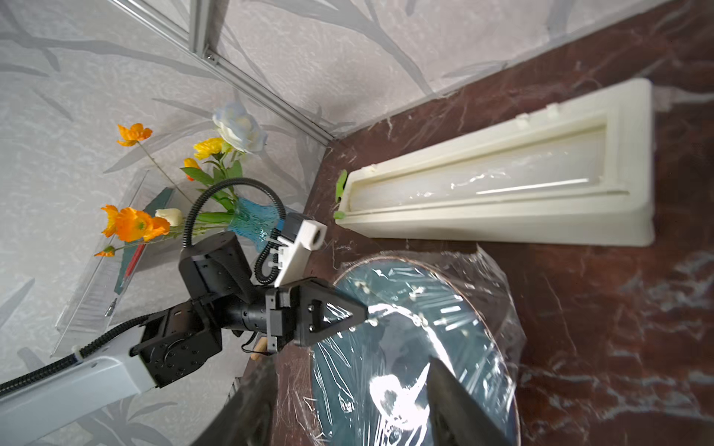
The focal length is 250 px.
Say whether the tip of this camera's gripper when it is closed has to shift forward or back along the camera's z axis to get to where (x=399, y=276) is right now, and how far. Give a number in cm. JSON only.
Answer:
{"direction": "forward", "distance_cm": 15.5}

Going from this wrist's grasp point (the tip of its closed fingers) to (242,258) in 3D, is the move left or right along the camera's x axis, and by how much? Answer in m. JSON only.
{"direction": "left", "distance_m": 0.134}

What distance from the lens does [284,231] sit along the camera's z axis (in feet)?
1.010

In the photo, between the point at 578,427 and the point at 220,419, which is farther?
the point at 578,427

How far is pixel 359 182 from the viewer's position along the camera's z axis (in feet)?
1.361

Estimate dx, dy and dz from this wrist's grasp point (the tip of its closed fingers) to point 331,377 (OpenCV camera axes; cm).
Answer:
(-2.0, 11.2, 19.2)

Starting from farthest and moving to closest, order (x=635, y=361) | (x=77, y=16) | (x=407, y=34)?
(x=77, y=16), (x=407, y=34), (x=635, y=361)

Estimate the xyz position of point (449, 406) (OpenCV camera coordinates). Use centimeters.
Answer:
(2.9, 4.9, 7.2)

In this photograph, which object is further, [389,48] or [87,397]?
[389,48]

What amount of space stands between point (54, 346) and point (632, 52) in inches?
38.57

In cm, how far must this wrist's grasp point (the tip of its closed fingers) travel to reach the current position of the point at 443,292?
14.5

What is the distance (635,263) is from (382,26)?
1.399ft

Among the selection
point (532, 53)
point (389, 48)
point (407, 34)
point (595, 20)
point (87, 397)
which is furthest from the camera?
point (389, 48)

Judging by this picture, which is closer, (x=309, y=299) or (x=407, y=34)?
(x=309, y=299)

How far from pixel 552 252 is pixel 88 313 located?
73.4cm

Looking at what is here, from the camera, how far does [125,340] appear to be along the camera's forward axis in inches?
11.35

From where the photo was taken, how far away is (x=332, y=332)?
28.6 centimetres

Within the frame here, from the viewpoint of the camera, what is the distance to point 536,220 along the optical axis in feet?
0.655

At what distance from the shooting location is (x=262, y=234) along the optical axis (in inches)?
22.51

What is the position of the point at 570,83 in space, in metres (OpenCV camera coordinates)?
(0.248, -0.146, 0.279)

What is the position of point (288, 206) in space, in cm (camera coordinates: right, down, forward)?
(-18.8, -5.3, 77.5)

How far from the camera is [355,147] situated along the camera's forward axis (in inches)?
24.82

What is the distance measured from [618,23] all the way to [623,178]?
22.6cm

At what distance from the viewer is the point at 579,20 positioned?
30.4cm

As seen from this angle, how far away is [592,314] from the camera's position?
8.02 inches

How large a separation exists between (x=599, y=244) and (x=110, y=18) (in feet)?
2.951

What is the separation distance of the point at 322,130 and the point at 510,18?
21.35 inches
